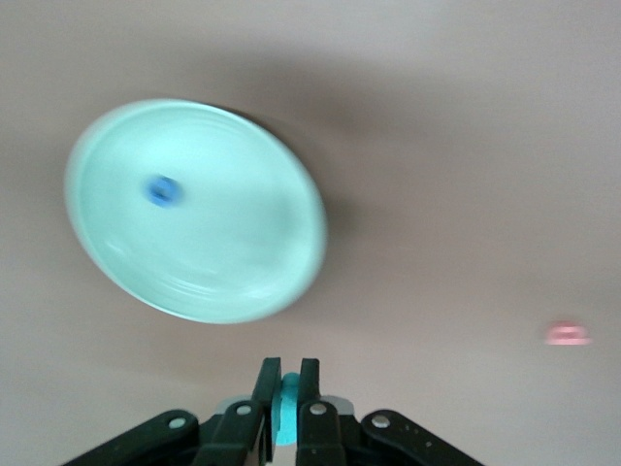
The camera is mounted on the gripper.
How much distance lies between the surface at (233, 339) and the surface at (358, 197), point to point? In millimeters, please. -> Approximately 207 millimeters.
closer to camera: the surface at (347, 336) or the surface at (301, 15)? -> The surface at (301, 15).
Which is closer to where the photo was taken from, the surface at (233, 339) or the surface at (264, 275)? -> The surface at (264, 275).
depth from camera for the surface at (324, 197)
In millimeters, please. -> Approximately 310 millimeters.
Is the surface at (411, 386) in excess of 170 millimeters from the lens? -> Yes.
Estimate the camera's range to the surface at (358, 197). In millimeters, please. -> Approximately 308 millimeters.
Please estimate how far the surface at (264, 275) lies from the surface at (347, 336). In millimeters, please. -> Approximately 115 millimeters.
